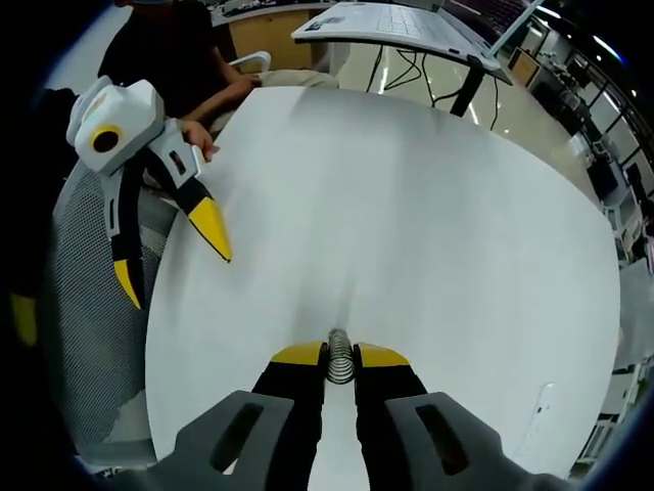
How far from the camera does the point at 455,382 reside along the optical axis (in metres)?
0.175

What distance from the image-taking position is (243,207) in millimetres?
231

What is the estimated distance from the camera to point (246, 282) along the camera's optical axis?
0.674ft

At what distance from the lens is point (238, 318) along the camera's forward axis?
0.194 metres

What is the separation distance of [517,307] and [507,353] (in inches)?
2.38

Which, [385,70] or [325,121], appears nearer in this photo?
[325,121]

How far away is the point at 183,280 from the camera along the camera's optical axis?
0.668 ft

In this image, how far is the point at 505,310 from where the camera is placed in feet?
0.647

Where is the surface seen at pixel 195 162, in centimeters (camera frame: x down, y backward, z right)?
(-7.2, -14.1, -11.6)

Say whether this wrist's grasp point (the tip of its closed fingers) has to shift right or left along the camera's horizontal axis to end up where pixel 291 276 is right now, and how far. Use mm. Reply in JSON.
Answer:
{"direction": "left", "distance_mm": 47}

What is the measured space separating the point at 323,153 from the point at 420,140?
0.142m

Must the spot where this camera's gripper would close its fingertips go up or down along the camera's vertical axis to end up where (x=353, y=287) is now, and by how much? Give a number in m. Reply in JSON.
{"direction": "up", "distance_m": 0.025}

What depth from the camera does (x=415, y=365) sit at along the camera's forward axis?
7.21 inches

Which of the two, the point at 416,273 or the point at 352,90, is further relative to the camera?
the point at 352,90

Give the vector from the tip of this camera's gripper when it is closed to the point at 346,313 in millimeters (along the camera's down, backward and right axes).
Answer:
(-2, -73, 6)

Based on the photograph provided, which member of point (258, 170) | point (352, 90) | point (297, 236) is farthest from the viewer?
point (352, 90)

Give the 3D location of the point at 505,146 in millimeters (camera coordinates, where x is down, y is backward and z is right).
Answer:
(-194, -280, 319)

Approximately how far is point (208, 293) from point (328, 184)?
0.591ft

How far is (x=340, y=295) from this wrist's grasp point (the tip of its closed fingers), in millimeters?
81

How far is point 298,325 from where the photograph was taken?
0.638 ft

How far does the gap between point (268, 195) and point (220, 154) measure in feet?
0.383

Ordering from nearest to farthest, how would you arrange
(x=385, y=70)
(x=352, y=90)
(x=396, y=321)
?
1. (x=396, y=321)
2. (x=352, y=90)
3. (x=385, y=70)

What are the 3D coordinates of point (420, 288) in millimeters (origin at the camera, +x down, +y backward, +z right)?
(40, -206, 86)

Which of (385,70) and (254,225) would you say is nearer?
(254,225)

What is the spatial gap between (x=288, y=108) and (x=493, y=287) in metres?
0.382

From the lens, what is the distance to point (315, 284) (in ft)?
0.677

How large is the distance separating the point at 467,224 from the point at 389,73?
2.129 metres
